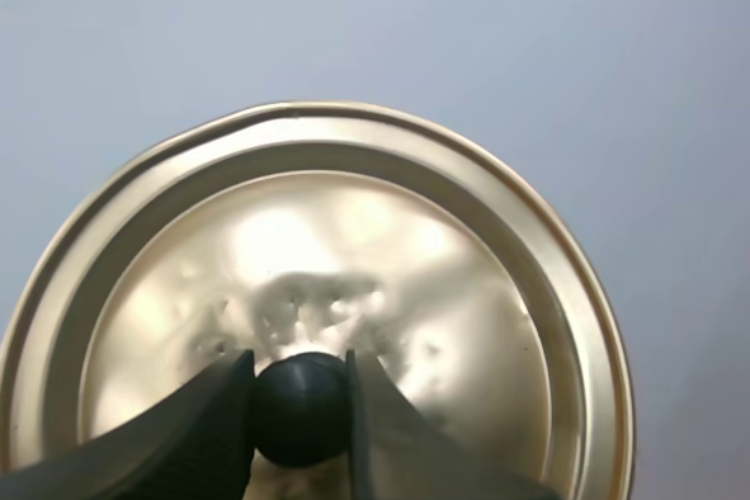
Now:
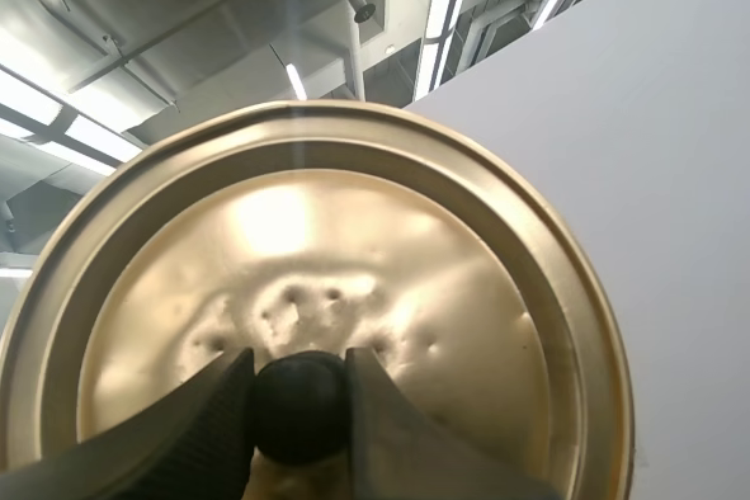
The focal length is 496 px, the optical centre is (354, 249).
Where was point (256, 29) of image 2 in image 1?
out of view
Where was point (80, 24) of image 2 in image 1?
out of view
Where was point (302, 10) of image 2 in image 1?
out of view
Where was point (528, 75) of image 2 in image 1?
out of view
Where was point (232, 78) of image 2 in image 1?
out of view
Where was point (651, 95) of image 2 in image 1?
out of view
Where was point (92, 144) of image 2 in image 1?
out of view
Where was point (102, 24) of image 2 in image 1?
out of view
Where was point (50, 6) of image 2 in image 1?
out of view
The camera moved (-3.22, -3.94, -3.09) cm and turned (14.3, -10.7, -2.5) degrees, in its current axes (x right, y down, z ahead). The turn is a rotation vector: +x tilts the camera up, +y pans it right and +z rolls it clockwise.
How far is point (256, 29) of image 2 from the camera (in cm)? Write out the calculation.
Match in image 1: out of view, so can't triangulate
Depth by eye ≈ 225.1 cm
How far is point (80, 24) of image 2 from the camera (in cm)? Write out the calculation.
Match in image 1: out of view, so can't triangulate
Depth by eye ≈ 184.7 cm
